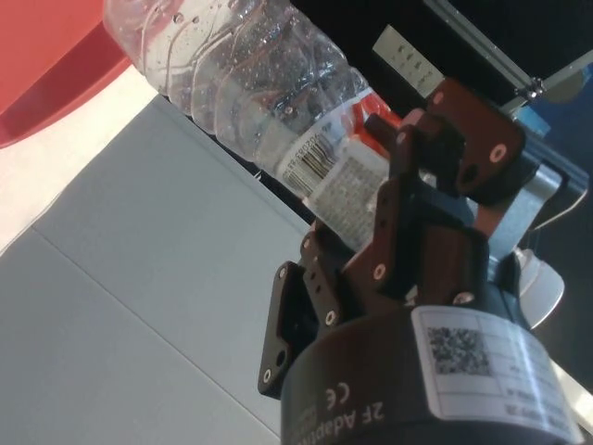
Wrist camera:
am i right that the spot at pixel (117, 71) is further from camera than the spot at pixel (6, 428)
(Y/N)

N

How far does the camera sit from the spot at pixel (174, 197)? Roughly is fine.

The estimated depth of the spot at pixel (174, 197) from the camera is 1.3 metres.

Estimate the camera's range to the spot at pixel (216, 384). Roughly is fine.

In camera coordinates, the spot at pixel (216, 384) has a depth of 1.3 metres.

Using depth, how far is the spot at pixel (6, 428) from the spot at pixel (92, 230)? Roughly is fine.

Taking depth into account, the spot at pixel (6, 428) and the spot at pixel (92, 230) are 0.4 metres apart.

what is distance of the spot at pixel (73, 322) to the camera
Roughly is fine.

As far as I can tell, the spot at pixel (73, 322) is 1.2 metres from the camera.

